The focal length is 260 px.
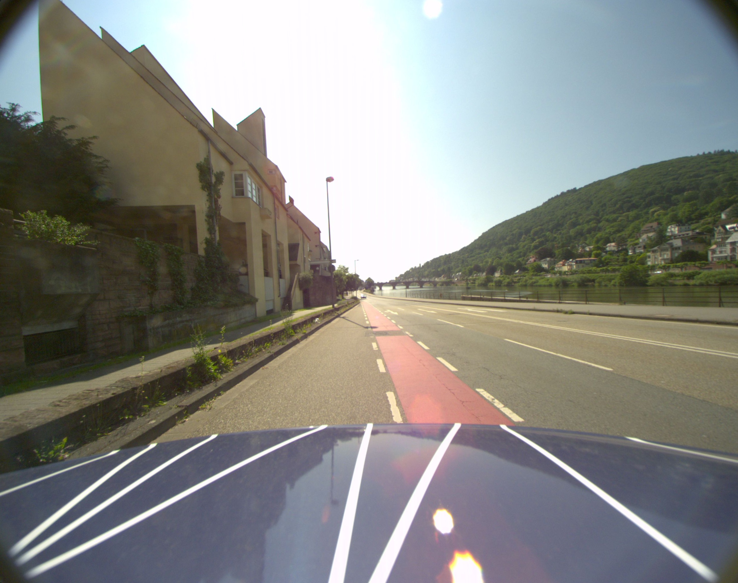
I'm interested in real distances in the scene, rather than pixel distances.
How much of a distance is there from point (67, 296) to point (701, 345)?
1507 cm

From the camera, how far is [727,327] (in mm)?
9341

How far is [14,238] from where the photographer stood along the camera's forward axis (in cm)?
476

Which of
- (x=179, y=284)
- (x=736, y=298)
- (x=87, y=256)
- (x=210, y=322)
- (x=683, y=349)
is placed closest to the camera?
(x=87, y=256)

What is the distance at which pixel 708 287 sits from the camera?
12.9 meters

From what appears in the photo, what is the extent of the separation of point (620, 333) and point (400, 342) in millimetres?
7648

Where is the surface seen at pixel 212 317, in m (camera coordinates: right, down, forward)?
(-6.33, 0.94, 10.38)

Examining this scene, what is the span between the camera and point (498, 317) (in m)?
14.9

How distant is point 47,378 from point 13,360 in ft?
2.30

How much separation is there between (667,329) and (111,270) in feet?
58.5

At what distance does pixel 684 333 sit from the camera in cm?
856

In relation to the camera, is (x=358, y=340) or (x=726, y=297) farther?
(x=726, y=297)

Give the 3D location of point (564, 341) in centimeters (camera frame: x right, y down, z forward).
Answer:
(590, 142, 788)

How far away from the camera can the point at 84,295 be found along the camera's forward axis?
221 inches

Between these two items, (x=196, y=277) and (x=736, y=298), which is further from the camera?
(x=736, y=298)

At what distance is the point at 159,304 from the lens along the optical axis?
853cm

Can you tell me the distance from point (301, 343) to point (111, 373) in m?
4.57

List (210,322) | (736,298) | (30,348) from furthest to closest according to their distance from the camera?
(736,298) > (210,322) > (30,348)

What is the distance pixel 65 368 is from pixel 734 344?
16.2 metres

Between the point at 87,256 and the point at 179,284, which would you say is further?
the point at 179,284

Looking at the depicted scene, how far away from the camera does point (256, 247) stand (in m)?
15.8

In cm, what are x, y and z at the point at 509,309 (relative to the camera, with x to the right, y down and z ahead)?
(1106, 119, 2062)

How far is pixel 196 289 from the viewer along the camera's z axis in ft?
35.3
